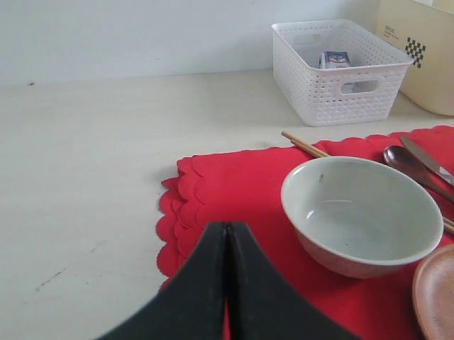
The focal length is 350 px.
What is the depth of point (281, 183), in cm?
39.5
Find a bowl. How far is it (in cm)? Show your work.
Location: (363, 219)
Endpoints: (300, 242), (417, 183)
Size in the image = sqrt((417 - 300)^2 + (242 - 183)^2) = 131 px
Real size: about 12.0 cm
Depth = focal length * real size / size in the image = 350 * 12.0 / 131 = 32.1 cm
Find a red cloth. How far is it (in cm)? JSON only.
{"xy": [235, 185], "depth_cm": 39.0}
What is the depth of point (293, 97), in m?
0.54
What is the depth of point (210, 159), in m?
0.43
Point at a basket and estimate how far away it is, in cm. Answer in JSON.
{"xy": [316, 91], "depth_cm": 46.7}
